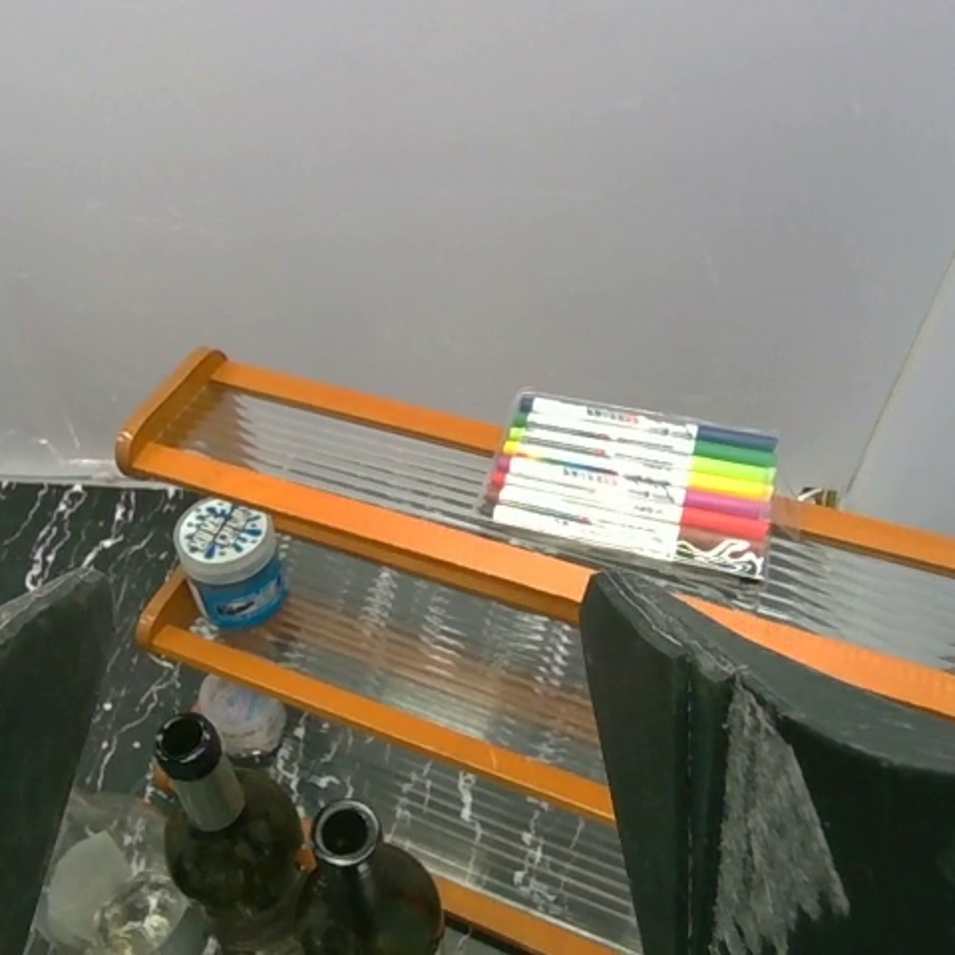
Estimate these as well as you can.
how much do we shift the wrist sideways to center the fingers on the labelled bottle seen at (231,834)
Left 7.3cm
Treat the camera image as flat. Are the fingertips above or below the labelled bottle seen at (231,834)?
Above
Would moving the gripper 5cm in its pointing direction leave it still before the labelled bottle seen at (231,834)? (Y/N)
Y
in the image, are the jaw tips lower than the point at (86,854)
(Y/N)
N
